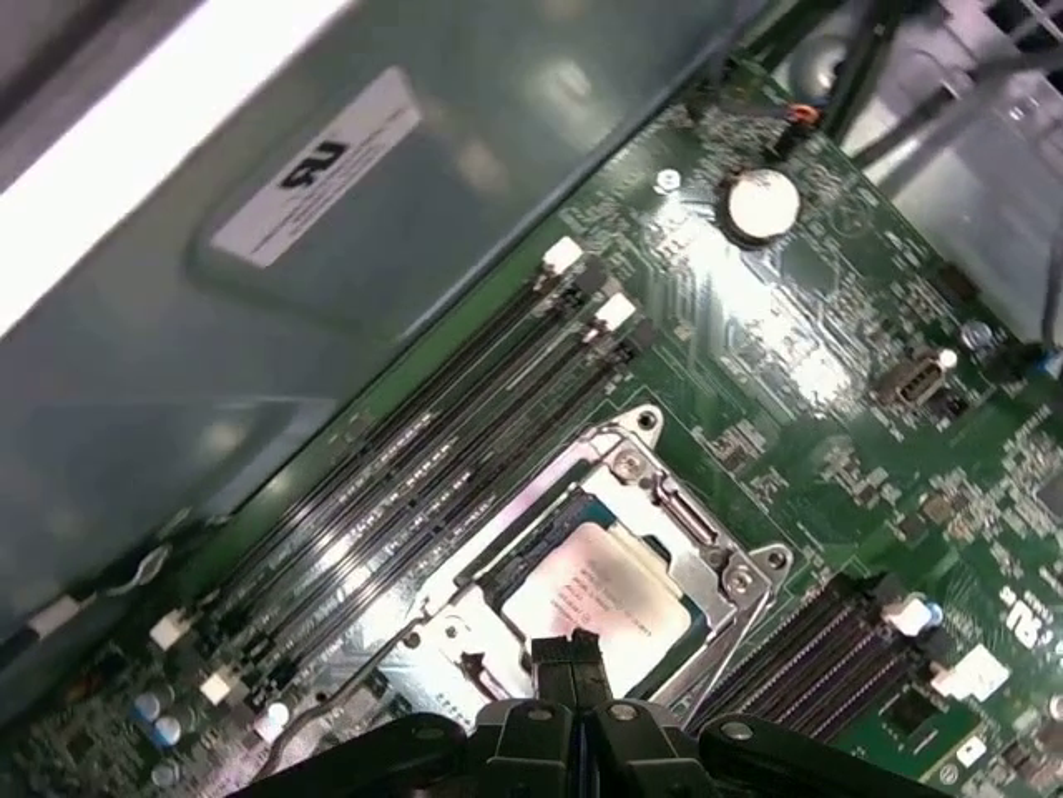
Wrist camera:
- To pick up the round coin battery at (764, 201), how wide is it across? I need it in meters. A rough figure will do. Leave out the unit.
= 0.02
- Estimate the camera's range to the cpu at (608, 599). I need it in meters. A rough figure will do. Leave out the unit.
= 0.18
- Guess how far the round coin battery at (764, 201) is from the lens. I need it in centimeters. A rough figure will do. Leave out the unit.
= 19
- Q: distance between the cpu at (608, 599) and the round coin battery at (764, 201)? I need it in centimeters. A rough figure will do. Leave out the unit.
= 12
